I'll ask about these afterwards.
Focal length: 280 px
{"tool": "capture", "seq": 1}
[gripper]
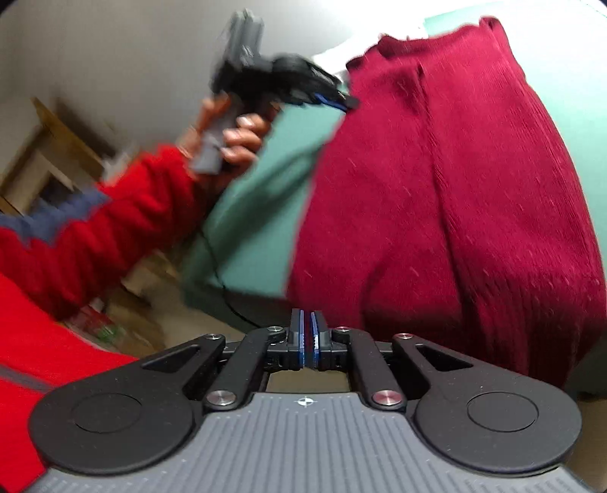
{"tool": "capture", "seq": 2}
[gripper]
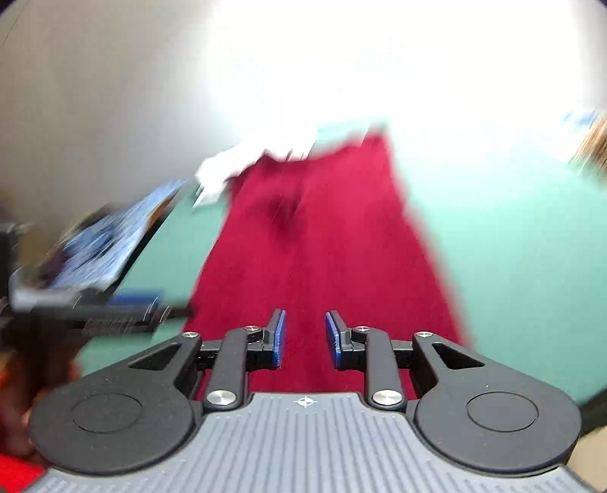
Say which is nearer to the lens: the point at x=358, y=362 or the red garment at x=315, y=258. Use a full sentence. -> The point at x=358, y=362 and the red garment at x=315, y=258 differ in depth, and the closer of them is the point at x=358, y=362.
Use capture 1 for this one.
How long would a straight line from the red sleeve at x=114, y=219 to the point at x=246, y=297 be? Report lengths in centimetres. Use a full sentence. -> The red sleeve at x=114, y=219 and the point at x=246, y=297 sit about 17.6 cm from each other.
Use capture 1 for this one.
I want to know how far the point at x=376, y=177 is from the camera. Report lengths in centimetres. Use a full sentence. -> From the lens, the point at x=376, y=177 is about 26.2 cm away.
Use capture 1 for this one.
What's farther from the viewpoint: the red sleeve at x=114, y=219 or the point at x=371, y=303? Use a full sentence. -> For the red sleeve at x=114, y=219 versus the point at x=371, y=303, the deeper object is the red sleeve at x=114, y=219.
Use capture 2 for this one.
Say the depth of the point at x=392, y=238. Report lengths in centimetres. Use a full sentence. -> The z-distance from the camera to the point at x=392, y=238 is 26.8 cm.
